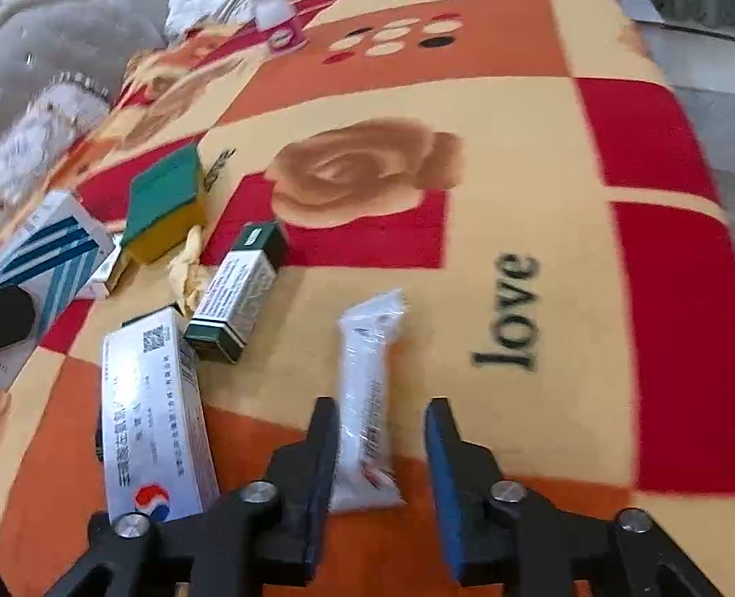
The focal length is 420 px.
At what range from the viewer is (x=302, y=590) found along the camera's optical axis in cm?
12.3

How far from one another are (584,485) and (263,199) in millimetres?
242

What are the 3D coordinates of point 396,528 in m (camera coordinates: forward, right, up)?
(0.128, 0.010, -0.078)

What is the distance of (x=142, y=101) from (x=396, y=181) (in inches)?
31.63

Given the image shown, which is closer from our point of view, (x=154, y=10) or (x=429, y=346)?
(x=429, y=346)

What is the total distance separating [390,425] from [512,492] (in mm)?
80

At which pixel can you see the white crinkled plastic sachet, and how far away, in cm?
[371,367], 14.8 cm

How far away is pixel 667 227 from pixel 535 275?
72 millimetres

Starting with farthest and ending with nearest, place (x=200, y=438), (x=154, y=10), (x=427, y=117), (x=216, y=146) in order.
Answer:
(x=154, y=10)
(x=216, y=146)
(x=427, y=117)
(x=200, y=438)

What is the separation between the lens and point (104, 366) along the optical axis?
0.18 metres

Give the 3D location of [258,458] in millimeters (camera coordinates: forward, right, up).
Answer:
(160, -45, -65)

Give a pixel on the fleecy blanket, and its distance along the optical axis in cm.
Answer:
[508, 46], 29.9 cm

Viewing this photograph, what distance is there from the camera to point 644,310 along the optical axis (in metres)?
0.14

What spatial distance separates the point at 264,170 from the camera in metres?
0.29

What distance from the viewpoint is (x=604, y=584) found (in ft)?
0.19

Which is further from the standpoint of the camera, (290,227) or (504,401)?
(290,227)

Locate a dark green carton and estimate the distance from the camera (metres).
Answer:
(238, 299), 0.190 metres

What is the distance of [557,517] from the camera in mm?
67

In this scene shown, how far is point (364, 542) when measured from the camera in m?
0.13

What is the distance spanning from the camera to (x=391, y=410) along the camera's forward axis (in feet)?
0.51
